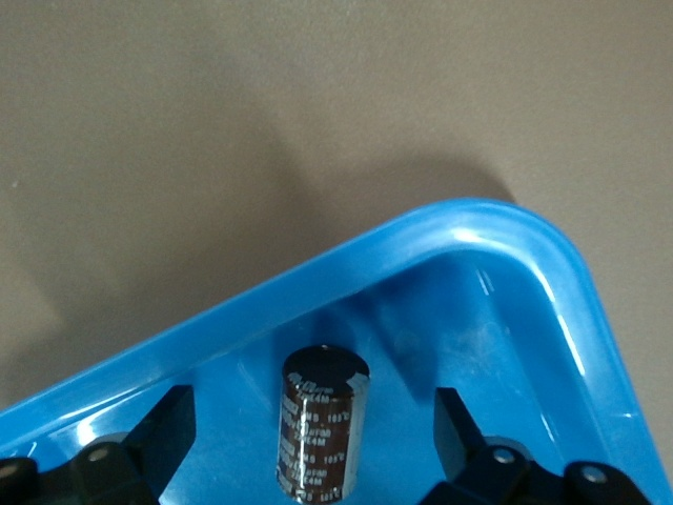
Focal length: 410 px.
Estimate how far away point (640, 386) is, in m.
0.146
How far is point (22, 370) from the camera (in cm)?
16.5
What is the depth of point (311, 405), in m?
0.127
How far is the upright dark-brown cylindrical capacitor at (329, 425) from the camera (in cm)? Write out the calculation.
Physical span ≈ 2.7 cm
Edges: (280, 422), (362, 428)
Span in the image = √((362 - 280)² + (428 - 422)²) = 82 px
Depth = focal length · physical span / span in the image = 410 · 2.7 / 82 = 13.5 cm
